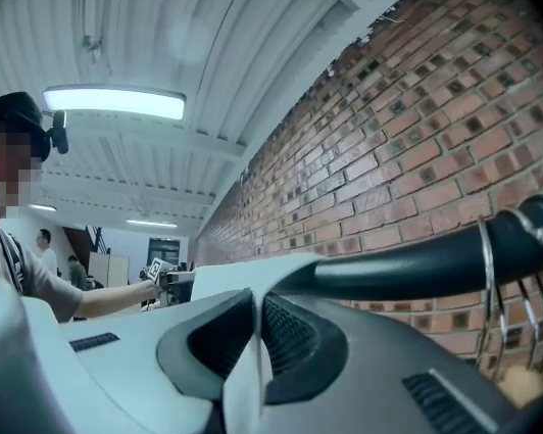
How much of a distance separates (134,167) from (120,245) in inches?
184.17

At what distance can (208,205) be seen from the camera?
287.5cm

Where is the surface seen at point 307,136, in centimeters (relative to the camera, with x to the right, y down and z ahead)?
(18.8, -40.3, 71.7)

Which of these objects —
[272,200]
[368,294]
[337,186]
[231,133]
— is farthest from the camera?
[231,133]

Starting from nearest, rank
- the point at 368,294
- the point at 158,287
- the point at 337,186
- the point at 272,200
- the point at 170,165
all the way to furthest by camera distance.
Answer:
1. the point at 368,294
2. the point at 158,287
3. the point at 337,186
4. the point at 272,200
5. the point at 170,165

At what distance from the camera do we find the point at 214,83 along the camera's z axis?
96.8 centimetres

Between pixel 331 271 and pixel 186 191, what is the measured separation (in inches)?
120.49

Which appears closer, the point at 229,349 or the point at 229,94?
the point at 229,349

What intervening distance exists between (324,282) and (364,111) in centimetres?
63.5

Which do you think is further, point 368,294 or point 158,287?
point 158,287

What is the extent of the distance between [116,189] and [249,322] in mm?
3348

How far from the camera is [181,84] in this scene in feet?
2.922

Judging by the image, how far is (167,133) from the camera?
4.067 feet

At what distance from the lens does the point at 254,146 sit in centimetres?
129.2

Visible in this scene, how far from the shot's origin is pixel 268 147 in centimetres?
105.7

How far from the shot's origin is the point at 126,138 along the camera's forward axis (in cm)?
105.4

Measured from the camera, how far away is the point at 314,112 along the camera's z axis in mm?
683

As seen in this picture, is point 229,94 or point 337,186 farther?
point 229,94

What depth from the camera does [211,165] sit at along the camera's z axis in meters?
2.014

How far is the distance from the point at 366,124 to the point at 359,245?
419 mm

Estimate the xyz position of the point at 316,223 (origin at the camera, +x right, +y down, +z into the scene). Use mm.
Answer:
(187, 26, 628)

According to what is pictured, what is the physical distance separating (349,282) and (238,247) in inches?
52.00

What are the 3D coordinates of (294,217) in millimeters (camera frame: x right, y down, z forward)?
(112, 0, 751)
